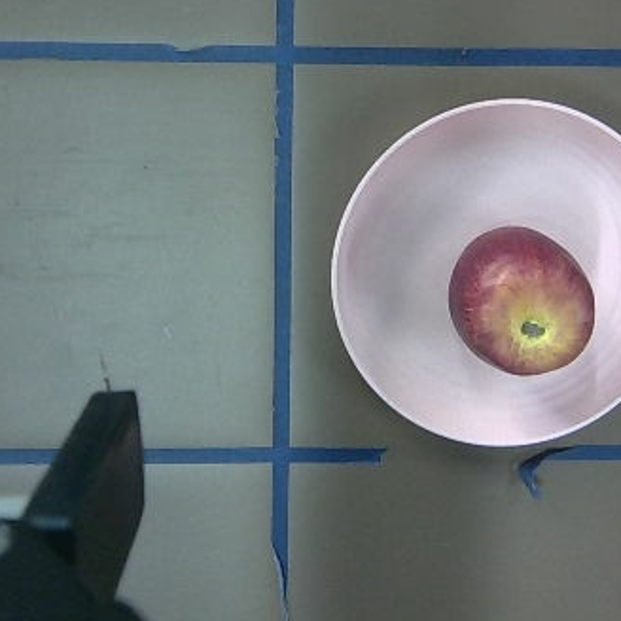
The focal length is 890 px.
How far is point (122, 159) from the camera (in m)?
0.496
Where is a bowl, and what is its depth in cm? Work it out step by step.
Pixel: (525, 161)
Opposite edges: (507, 99), (507, 445)
Apparent size = 445 - 99 = 346 px
Actual size ~ 19.6 cm
Distance from the camera = focal length * actual size / apparent size = 890 * 19.6 / 346 = 50.4 cm
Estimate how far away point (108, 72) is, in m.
0.489
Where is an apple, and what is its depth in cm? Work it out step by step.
Pixel: (521, 298)
Opposite edges: (465, 248), (575, 357)
Apparent size = sqrt((575 - 465)**2 + (357 - 248)**2) = 155 px
Actual size ~ 7.9 cm
Distance from the camera = focal length * actual size / apparent size = 890 * 7.9 / 155 = 45.4 cm
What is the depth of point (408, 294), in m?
0.509
